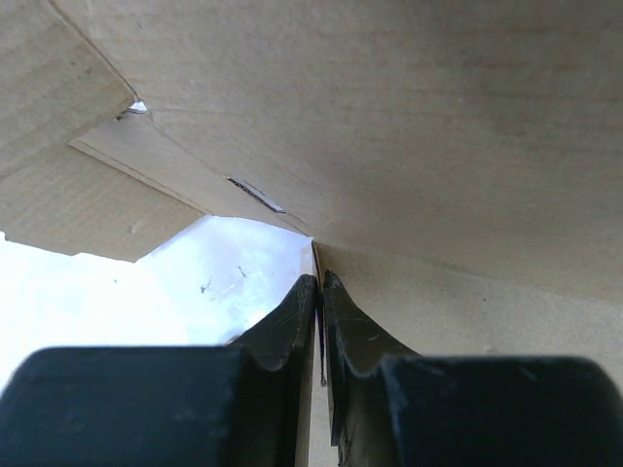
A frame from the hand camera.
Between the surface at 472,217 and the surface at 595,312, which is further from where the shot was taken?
The surface at 595,312

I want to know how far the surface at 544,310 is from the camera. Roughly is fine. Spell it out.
One hundred forty-eight millimetres

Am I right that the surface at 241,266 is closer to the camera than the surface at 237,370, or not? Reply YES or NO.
NO

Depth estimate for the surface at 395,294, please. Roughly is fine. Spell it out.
One hundred sixty-five millimetres

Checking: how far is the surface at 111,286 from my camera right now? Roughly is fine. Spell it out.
Two hundred eight millimetres

